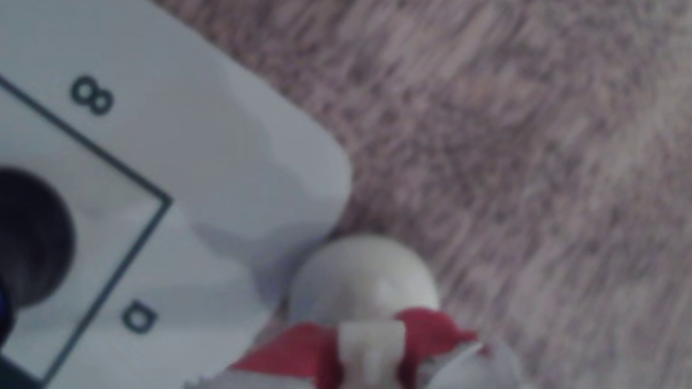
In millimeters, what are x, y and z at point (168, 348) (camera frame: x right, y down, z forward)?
(-27, 24, 133)

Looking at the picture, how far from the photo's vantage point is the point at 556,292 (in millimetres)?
141

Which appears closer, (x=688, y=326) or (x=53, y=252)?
(x=53, y=252)

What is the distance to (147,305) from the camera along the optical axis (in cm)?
13.1

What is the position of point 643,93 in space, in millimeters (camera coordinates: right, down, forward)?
(49, -16, 136)

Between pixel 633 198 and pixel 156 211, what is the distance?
76mm

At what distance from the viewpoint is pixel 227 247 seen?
0.130 metres

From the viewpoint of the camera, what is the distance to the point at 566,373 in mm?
145

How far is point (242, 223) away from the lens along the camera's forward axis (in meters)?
0.130

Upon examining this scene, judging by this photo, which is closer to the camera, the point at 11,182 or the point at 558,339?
the point at 11,182

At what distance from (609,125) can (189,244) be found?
6.8cm

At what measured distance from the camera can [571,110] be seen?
135mm

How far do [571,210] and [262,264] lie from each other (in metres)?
0.050

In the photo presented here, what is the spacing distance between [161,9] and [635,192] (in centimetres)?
8.1

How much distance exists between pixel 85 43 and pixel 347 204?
0.045 meters

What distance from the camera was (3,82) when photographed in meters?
0.120

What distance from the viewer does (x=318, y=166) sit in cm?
12.9

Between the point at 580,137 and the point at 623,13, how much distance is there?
0.021 m

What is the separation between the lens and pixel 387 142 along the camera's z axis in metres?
0.131

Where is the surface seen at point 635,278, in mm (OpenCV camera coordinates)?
(49, 15, 143)
